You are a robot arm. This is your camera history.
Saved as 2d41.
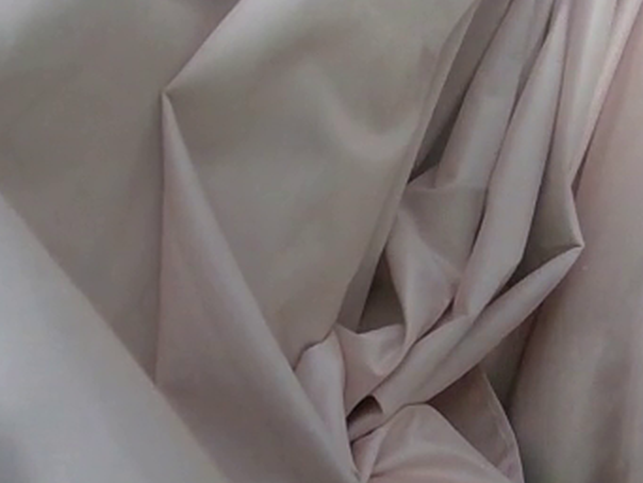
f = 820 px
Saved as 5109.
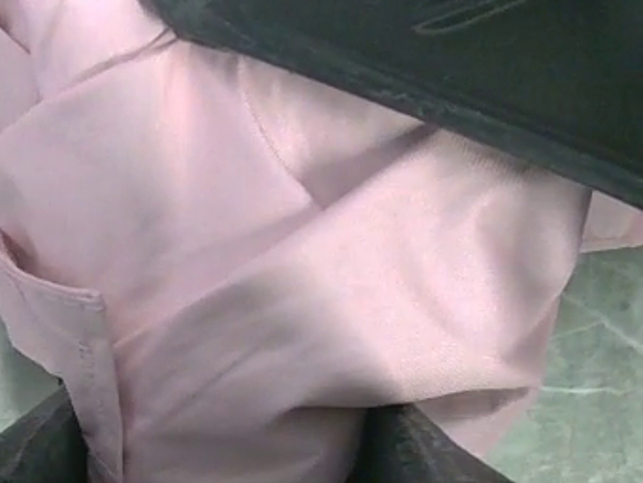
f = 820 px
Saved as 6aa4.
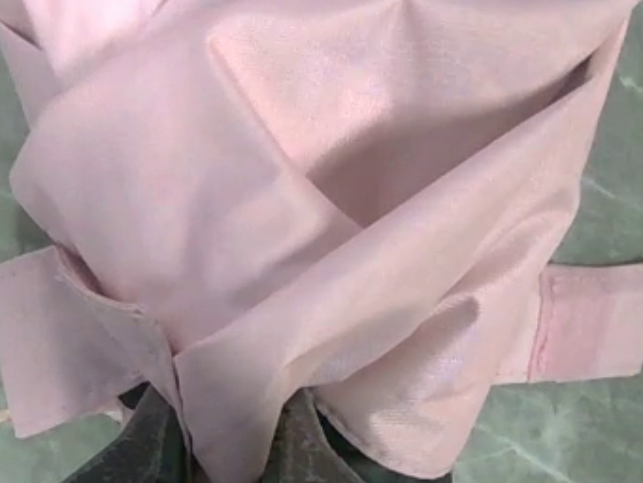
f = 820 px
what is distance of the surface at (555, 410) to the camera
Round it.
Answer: 21 centimetres
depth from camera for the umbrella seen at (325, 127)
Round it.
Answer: 11 centimetres
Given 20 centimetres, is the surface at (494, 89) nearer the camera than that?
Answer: Yes
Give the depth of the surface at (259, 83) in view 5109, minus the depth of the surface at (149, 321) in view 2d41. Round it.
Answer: 2 centimetres
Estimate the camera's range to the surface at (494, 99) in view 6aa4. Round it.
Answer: 11 centimetres
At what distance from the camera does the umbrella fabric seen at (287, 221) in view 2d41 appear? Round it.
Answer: 9 centimetres
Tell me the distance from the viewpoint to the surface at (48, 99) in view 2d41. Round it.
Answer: 7 centimetres
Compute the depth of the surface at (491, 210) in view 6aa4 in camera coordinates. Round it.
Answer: 11 centimetres
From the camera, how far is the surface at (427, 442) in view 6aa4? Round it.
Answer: 14 centimetres
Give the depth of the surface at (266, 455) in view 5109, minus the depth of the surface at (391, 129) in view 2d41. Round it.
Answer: 2 centimetres
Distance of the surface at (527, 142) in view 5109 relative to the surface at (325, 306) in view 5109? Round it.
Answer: 3 centimetres
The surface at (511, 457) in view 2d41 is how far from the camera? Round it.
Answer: 10 centimetres
